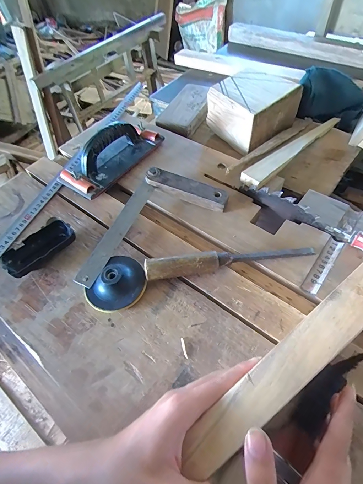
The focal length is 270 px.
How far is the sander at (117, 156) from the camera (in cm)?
54.8
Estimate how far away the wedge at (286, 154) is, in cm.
55.6
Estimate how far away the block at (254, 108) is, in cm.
59.7
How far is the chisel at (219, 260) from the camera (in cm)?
39.8
